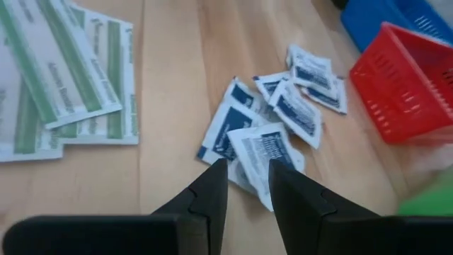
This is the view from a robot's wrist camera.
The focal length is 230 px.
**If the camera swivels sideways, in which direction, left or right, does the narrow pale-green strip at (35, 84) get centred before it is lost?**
left

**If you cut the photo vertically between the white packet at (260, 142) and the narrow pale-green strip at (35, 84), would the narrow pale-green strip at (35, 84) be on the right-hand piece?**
no

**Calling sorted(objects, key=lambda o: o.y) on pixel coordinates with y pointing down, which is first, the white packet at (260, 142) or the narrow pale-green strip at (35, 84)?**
the narrow pale-green strip

